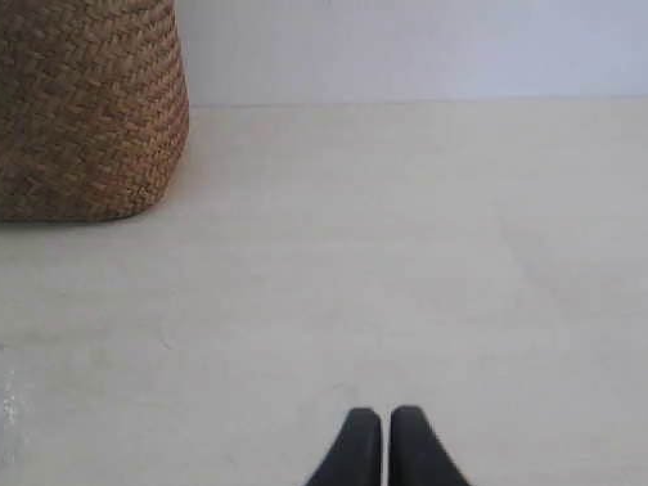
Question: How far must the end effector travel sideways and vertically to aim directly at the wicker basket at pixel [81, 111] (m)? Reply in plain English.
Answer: Before approaching the wicker basket at pixel [81, 111], the arm must first move 0.192 m left and 0.032 m up.

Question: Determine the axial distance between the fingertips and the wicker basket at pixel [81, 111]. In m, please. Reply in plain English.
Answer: Along the gripper's pointing direction, the wicker basket at pixel [81, 111] lies ahead of the fingertips by 0.315 m.

